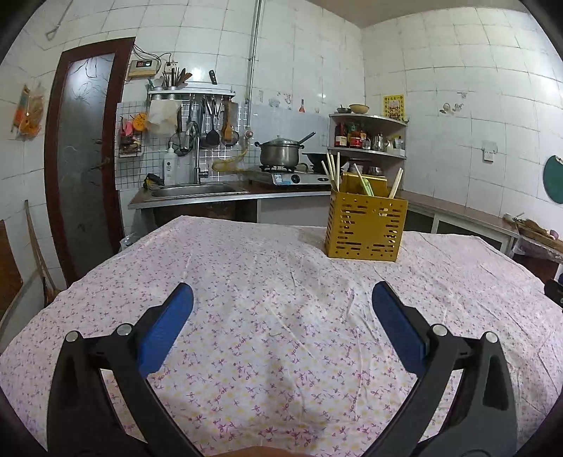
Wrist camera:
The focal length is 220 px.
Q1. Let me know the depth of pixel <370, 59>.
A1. around 1.78 m

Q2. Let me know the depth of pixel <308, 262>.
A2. around 0.39 m

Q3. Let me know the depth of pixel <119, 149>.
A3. around 0.98 m

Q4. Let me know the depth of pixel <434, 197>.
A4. around 1.55 m

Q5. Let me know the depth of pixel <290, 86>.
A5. around 1.56 m

